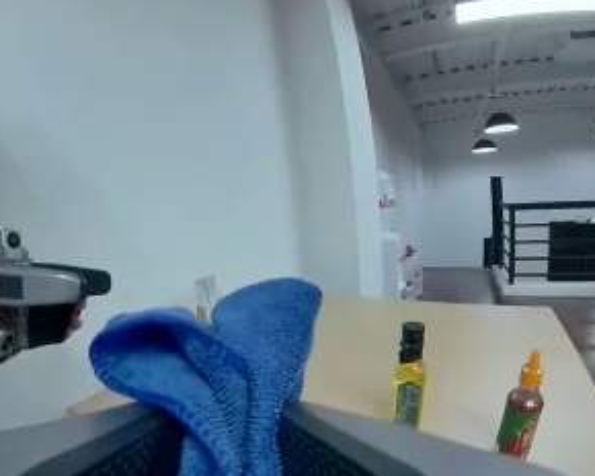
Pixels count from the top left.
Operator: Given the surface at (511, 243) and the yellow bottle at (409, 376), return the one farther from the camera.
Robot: The surface at (511, 243) is deeper.
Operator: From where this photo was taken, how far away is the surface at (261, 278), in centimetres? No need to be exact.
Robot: Estimated at 123 centimetres.
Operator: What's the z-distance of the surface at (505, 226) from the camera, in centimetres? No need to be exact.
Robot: The surface at (505, 226) sits about 397 centimetres away.
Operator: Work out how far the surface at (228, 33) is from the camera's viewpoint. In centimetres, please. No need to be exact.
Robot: About 110 centimetres from the camera.
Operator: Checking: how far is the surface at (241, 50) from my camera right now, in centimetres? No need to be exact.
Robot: I'd estimate 117 centimetres.
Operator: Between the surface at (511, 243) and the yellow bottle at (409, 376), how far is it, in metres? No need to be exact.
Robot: Somewhere around 3.53 metres.
